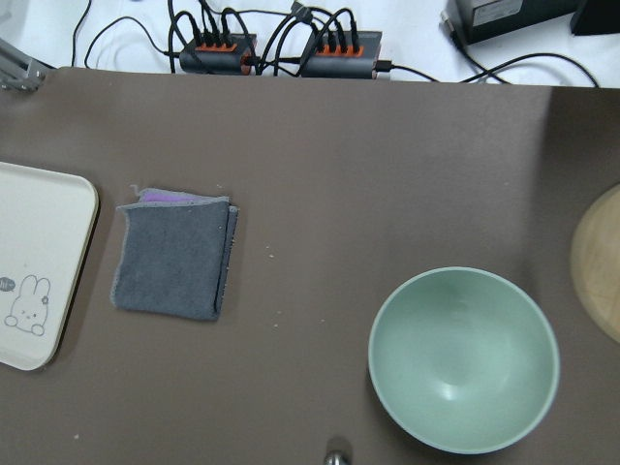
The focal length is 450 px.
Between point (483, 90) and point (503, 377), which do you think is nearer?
point (503, 377)

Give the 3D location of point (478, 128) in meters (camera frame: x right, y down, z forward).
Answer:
(0.154, -0.095, 0.414)

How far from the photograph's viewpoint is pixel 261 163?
46.7cm

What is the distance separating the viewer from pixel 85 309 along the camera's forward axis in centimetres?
49.2

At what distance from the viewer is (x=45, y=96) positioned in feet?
1.839

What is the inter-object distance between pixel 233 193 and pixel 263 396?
0.204 metres

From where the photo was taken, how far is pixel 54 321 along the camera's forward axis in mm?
498

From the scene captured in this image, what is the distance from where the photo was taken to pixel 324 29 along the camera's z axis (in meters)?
0.523

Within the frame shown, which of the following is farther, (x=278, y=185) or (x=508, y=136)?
(x=278, y=185)

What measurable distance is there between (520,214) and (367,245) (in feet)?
0.446

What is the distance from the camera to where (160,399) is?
1.472ft

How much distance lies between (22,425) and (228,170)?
358 mm

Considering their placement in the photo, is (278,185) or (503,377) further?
(278,185)

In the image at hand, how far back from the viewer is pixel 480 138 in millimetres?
412

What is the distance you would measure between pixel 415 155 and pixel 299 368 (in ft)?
0.747

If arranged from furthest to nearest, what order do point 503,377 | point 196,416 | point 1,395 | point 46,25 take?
point 46,25 > point 1,395 > point 196,416 > point 503,377

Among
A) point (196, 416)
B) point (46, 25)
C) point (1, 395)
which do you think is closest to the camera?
point (196, 416)

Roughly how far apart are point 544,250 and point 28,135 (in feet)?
1.957

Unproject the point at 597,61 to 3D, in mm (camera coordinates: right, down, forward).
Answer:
(315, -187, 490)

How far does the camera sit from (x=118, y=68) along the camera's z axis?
66.9 cm

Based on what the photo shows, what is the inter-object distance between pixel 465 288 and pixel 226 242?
9.14 inches

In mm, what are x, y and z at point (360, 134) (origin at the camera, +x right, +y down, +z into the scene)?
(49, -96, 444)

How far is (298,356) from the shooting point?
41.9 centimetres
